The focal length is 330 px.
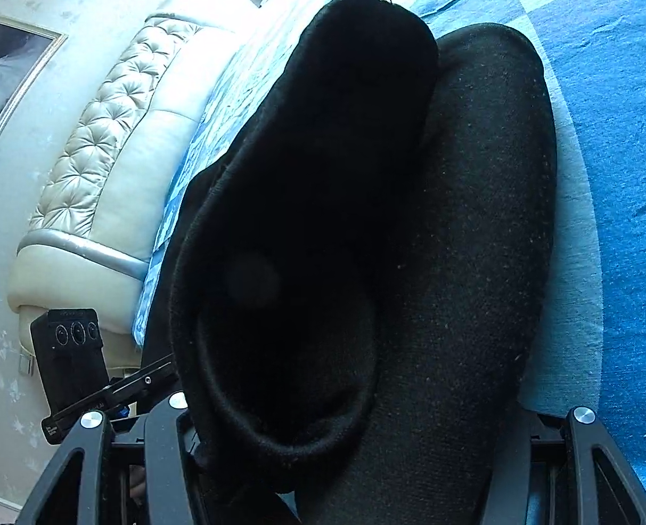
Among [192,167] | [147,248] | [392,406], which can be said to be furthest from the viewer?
[147,248]

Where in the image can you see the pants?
(386,217)

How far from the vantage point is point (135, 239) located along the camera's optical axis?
100.1 centimetres

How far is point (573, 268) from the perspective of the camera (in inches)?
2.74

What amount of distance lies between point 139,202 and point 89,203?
0.651 ft

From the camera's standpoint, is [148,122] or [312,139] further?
[148,122]

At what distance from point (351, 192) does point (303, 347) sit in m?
0.04

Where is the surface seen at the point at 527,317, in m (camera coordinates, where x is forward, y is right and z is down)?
(0.059, 0.044, 0.012)

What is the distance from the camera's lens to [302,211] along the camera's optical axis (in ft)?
0.25

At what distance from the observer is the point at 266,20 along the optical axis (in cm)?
89.4

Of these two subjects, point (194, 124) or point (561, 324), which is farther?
point (194, 124)

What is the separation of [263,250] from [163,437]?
5.7 cm

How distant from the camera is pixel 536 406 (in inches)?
2.71

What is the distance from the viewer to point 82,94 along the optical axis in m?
1.09

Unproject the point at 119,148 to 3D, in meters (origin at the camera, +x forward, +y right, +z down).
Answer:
(1.010, -0.782, -0.425)

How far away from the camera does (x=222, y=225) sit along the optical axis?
7.2 centimetres

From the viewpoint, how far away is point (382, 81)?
0.249 ft

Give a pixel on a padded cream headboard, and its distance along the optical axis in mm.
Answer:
(120, 137), 1017 mm

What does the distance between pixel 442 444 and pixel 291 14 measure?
30.00 inches
